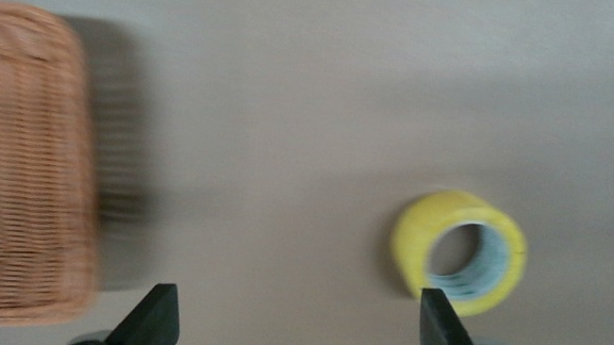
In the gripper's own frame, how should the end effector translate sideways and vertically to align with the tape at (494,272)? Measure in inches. It's 6.7 in right and 2.8 in down in the gripper's frame.
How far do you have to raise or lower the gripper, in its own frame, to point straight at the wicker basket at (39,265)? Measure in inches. It's 2.1 in down in the gripper's frame.
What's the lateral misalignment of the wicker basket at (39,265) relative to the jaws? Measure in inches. 9.5 in left.
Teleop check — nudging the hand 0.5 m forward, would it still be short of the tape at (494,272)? No.
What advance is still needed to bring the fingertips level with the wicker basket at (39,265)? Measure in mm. 191 mm more.
